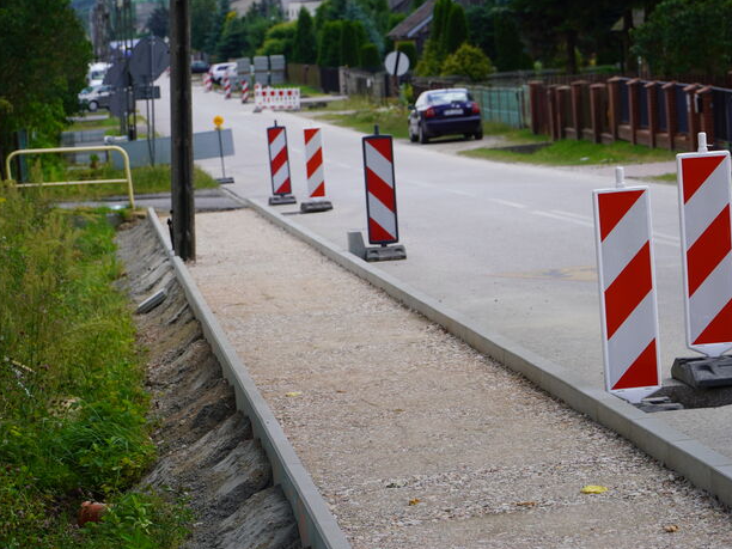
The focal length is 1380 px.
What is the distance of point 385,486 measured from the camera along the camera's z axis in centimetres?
639

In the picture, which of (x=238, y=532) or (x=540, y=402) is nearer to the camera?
(x=238, y=532)

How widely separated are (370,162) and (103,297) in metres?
3.14

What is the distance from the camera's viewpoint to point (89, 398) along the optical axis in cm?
944

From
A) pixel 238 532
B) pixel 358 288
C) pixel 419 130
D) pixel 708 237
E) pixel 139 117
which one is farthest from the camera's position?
pixel 139 117

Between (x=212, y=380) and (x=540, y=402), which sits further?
(x=212, y=380)

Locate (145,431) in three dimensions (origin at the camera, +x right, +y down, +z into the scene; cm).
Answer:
(-144, 102, 899)

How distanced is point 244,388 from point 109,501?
101cm

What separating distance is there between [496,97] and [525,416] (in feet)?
128

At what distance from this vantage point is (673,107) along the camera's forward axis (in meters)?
29.9

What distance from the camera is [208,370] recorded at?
997 cm

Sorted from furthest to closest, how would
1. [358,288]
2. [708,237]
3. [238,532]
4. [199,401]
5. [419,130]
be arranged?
[419,130] → [358,288] → [199,401] → [708,237] → [238,532]

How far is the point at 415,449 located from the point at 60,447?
251 cm

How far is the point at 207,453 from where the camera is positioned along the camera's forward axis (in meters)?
7.92

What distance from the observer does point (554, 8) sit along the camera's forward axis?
56603 millimetres

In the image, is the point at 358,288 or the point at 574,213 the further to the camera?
the point at 574,213

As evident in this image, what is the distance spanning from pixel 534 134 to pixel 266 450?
3399cm

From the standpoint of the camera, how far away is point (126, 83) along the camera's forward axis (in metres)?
40.9

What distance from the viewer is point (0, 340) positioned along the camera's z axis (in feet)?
29.1

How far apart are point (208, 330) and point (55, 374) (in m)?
1.68

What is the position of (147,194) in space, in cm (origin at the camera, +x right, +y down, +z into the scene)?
(-415, -152, 2621)

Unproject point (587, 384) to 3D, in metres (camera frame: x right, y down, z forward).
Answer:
(1.24, 0.61, 7.66)

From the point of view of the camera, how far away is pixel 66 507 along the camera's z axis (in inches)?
312
